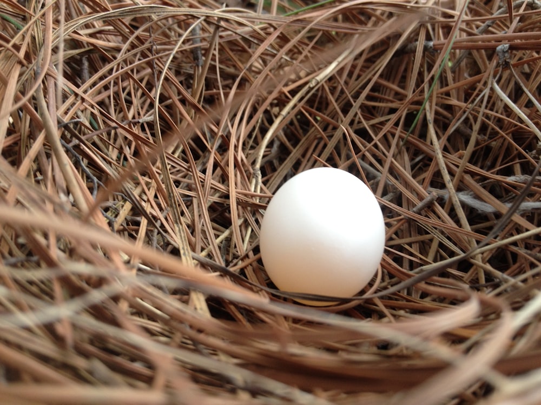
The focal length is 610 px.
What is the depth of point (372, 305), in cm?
12.3
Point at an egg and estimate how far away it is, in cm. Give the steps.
Location: (323, 234)
Endpoints: (305, 303), (339, 169)
Span in pixels = sqrt((339 - 305)^2 + (303 - 169)^2) = 138 px
Actual span ≈ 2.7 cm
Depth = focal length * actual span / span in pixels = 610 * 2.7 / 138 = 11.9 cm
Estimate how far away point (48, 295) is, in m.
0.102
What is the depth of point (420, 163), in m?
0.152
